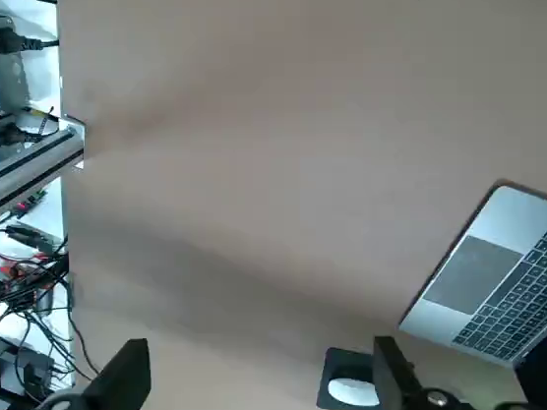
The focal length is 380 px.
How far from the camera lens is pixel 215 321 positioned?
0.744m

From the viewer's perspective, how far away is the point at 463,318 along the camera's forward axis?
1.970ft

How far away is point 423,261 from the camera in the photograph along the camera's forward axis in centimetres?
56.7

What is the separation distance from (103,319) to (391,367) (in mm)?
836

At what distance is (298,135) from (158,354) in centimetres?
61.4

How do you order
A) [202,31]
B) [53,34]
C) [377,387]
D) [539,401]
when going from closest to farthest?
[377,387] → [202,31] → [53,34] → [539,401]

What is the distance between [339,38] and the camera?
0.434 metres

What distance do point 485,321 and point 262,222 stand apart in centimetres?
38.9

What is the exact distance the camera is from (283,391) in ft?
2.688

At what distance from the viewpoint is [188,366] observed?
2.768 feet

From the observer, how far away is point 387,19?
41.3cm

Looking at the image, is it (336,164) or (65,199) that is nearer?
(336,164)

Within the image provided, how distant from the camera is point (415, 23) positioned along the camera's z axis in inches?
16.09

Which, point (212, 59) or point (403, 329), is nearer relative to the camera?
point (212, 59)

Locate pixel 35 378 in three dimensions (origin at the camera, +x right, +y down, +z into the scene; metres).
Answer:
(-0.599, 0.438, 0.973)

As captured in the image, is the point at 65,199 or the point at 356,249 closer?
the point at 356,249

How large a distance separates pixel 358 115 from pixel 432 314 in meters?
0.355

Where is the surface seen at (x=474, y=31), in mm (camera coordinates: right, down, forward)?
(217, -187, 400)

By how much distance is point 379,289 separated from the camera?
61.4 cm

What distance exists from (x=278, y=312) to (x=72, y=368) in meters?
0.612

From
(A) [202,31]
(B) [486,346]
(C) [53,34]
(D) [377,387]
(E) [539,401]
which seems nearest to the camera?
(D) [377,387]

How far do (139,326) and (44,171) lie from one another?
42.1cm

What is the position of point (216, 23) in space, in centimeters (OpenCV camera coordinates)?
(-6.7, -21.7, 45.5)
